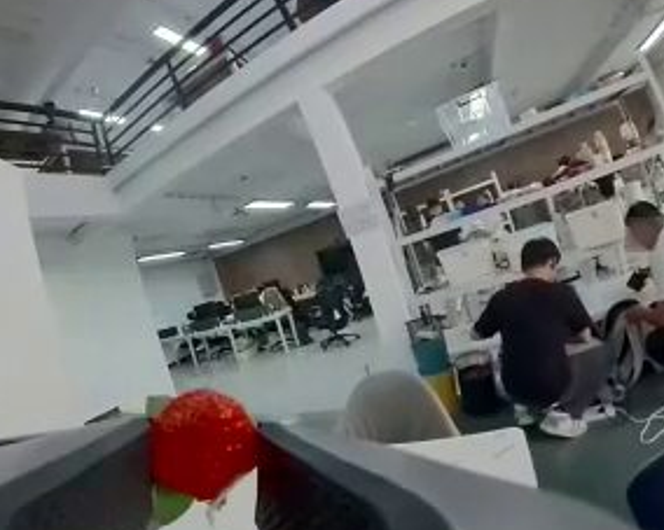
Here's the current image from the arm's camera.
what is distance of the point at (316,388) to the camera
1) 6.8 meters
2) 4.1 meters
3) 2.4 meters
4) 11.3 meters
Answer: 2
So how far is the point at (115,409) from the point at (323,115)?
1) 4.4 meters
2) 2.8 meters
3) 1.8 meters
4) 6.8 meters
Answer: 1
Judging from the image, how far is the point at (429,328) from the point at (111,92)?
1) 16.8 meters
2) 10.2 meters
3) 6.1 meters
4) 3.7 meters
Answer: 3
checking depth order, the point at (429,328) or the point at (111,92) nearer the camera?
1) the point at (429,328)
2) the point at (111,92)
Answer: 1
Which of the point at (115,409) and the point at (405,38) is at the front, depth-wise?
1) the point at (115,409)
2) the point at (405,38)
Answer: 2
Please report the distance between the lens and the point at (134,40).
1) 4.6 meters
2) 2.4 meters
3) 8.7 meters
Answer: 1
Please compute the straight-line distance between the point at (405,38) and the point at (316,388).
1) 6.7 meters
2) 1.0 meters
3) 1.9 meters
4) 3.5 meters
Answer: 4
